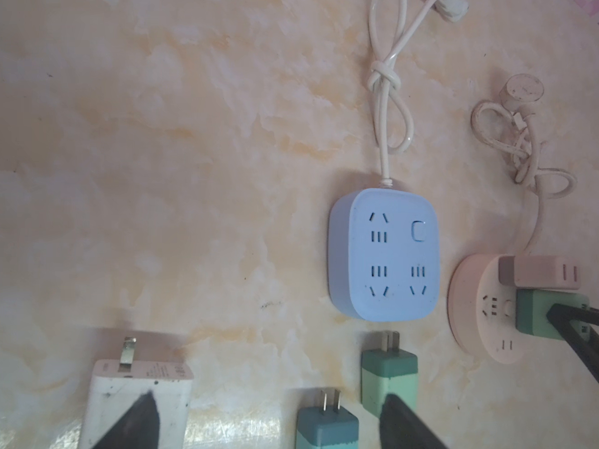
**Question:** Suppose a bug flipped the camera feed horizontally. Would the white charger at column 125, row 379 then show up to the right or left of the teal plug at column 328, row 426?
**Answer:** Right.

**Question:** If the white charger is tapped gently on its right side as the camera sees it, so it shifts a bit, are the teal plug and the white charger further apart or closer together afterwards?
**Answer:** Further apart.

